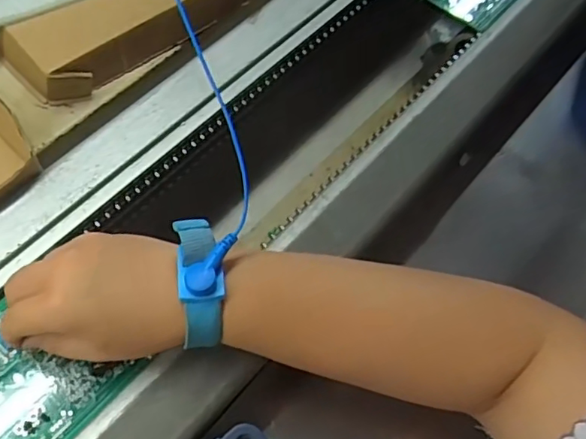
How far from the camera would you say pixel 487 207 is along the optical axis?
1.667ft

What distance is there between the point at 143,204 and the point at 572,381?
29.3 cm

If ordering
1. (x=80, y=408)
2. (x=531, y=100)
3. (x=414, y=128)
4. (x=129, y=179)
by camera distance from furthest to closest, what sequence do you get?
(x=531, y=100) > (x=414, y=128) > (x=129, y=179) > (x=80, y=408)

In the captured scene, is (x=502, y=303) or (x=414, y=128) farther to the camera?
(x=414, y=128)

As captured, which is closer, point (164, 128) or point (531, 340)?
point (531, 340)

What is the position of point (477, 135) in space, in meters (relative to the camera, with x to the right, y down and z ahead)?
(0.138, -0.063, 0.458)

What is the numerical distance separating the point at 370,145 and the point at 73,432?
283 millimetres

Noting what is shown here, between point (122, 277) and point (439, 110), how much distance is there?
0.276 m

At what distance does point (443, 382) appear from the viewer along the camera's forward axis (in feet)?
1.093

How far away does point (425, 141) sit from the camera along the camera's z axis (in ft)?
1.404

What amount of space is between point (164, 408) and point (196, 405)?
18mm

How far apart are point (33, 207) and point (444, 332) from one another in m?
0.264

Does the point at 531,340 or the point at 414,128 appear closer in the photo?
the point at 531,340

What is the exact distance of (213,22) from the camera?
19.24 inches

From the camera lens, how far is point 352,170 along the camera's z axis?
415 mm

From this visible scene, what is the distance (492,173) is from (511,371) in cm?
23.5

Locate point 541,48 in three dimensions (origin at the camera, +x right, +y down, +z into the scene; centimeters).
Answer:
(20.0, -13.9, 50.1)

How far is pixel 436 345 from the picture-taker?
0.335 metres

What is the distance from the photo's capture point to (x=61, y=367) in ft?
1.049

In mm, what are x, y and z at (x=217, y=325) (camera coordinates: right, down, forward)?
(-40, 56, 295)

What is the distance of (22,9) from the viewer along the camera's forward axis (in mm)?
401

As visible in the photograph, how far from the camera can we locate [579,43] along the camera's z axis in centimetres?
56.8

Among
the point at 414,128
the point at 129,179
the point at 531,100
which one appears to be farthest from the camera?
the point at 531,100
